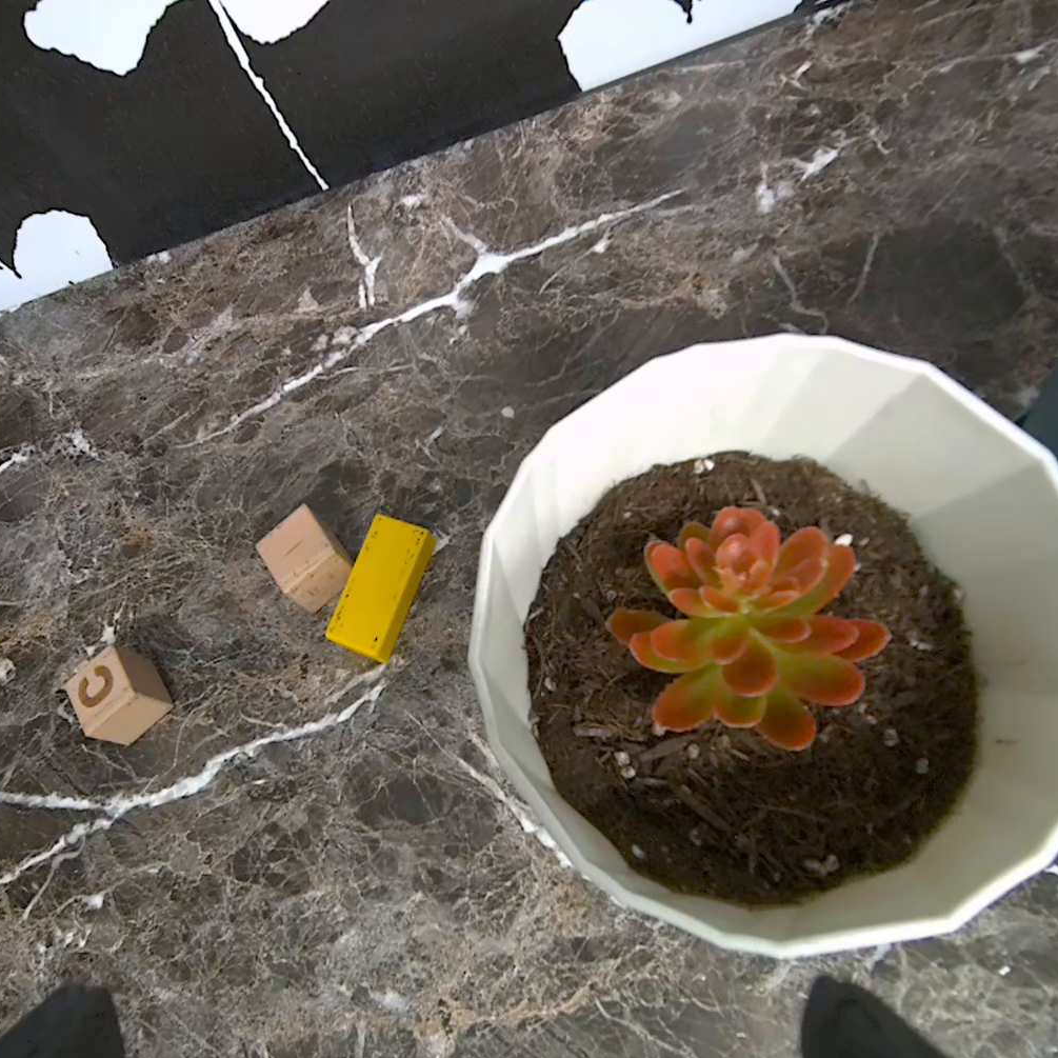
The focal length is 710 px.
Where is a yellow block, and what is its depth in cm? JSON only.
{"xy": [400, 545], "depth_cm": 32.0}
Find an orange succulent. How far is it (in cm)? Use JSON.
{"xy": [758, 655], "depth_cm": 17.7}
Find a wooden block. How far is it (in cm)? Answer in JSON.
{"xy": [119, 695], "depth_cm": 32.0}
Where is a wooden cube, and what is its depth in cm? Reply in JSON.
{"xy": [301, 555], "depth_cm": 31.5}
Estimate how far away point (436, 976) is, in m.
0.277
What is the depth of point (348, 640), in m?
0.315
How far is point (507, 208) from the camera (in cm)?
37.7
